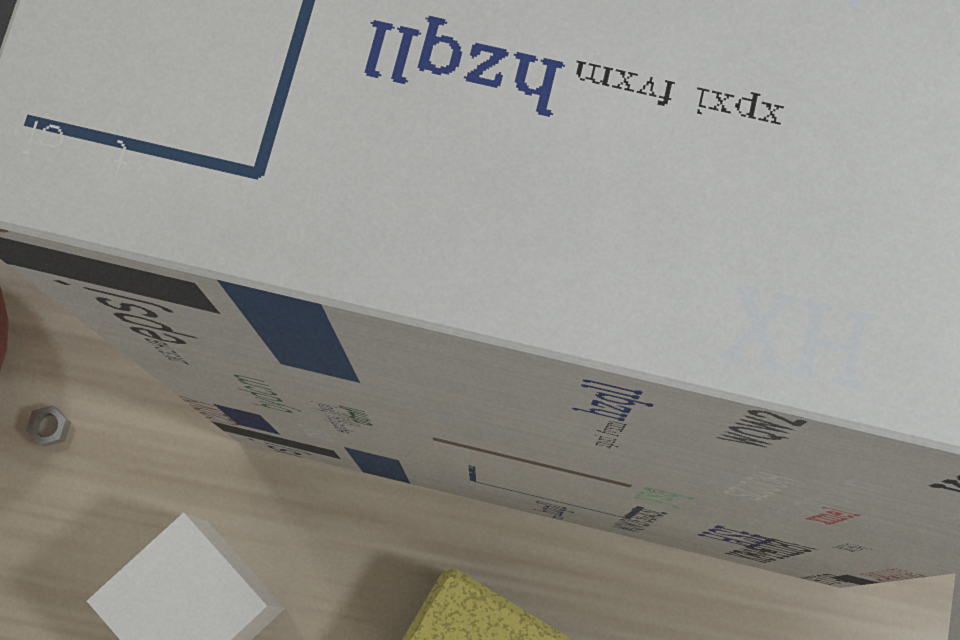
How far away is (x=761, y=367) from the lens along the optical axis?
0.537 feet

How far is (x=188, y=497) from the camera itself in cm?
36.8

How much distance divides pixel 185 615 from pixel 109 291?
0.16 meters

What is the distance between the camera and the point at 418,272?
16.7 cm

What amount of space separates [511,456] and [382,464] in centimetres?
8.0

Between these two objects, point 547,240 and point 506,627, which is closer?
point 547,240

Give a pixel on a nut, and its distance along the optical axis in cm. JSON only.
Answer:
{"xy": [37, 420], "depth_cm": 37.0}

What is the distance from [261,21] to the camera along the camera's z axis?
0.17 m

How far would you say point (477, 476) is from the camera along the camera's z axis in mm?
311

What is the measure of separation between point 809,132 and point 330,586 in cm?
22.9

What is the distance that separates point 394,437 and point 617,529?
97mm

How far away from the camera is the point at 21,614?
361mm

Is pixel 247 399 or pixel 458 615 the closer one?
pixel 247 399

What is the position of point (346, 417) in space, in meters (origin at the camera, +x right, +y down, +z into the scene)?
(-0.026, 0.019, 0.265)

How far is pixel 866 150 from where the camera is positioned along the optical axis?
170mm

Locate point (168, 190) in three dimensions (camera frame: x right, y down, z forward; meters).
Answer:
(-0.039, -0.016, 0.169)

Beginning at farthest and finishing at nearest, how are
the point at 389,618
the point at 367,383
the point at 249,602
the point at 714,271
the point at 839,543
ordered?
the point at 389,618, the point at 249,602, the point at 839,543, the point at 367,383, the point at 714,271

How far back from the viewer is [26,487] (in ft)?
1.21
